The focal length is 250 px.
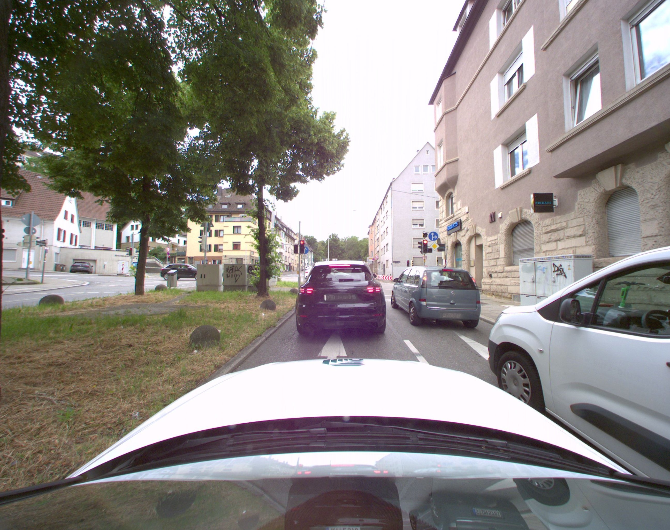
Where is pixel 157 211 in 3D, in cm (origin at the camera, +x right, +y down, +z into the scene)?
(-701, -199, 967)

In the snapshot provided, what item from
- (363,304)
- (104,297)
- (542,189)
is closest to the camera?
(363,304)

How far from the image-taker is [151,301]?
29.9 ft

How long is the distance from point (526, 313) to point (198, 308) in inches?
323

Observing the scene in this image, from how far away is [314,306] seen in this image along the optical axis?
16.7 feet

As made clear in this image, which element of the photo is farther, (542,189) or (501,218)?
(501,218)

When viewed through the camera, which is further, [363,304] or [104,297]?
[104,297]

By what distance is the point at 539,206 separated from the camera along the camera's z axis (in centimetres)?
806

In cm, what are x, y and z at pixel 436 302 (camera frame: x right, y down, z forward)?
(239, 96, 621)

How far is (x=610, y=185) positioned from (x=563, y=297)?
6977 millimetres

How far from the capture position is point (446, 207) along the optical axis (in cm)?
1691

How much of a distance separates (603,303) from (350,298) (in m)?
3.49

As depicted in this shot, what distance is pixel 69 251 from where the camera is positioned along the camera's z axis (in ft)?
110

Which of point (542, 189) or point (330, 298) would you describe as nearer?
point (330, 298)

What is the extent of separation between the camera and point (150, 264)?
144ft

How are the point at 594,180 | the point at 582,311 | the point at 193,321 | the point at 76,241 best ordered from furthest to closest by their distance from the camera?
the point at 76,241 → the point at 594,180 → the point at 193,321 → the point at 582,311

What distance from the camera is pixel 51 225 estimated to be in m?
31.0

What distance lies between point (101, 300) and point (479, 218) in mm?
16467

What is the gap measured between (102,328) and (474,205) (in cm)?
1491

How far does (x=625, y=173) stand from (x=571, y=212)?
1.57 metres

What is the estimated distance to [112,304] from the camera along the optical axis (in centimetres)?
814

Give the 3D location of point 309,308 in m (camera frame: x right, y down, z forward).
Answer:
(-0.62, 0.90, 5.06)

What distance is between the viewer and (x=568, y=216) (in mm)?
7634
